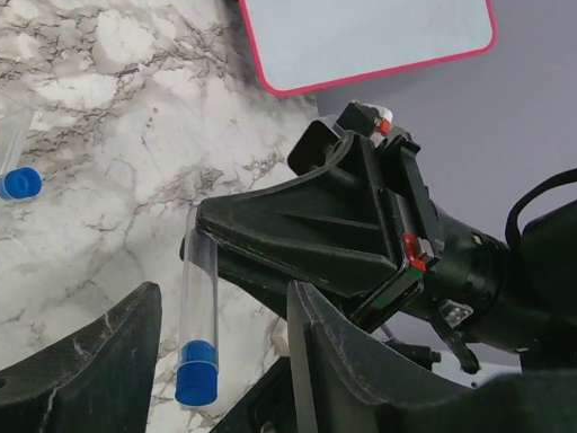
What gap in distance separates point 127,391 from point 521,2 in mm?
695

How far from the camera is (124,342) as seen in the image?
0.321ft

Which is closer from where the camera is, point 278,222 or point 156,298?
point 156,298

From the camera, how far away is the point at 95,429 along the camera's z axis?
0.078 metres

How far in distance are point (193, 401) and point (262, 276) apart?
0.066m

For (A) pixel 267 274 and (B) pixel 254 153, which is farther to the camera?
(B) pixel 254 153

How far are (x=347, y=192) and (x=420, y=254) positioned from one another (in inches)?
2.06

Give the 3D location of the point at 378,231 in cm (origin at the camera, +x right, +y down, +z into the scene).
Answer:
(3.8, 0.7, 21.2)

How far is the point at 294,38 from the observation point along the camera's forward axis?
1.772ft

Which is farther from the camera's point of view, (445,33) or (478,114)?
(478,114)

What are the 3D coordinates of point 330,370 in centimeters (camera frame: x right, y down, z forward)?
(0.7, 2.7, 8.5)

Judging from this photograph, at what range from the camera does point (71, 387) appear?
0.069 meters

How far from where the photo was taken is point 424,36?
0.581m

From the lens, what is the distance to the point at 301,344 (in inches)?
4.86

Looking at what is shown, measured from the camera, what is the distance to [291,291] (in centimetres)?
14.3

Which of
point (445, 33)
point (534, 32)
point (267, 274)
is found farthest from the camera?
point (534, 32)

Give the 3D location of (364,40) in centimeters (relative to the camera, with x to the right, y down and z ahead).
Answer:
(8.4, -19.8, 56.2)

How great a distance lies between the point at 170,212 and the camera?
0.407 metres

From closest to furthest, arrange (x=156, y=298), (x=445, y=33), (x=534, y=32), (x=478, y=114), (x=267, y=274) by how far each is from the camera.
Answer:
(x=156, y=298), (x=267, y=274), (x=445, y=33), (x=534, y=32), (x=478, y=114)

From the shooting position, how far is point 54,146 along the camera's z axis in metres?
0.314

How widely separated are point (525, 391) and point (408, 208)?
0.197 m

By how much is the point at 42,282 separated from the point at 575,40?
25.71 inches

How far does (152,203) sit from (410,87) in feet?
1.512
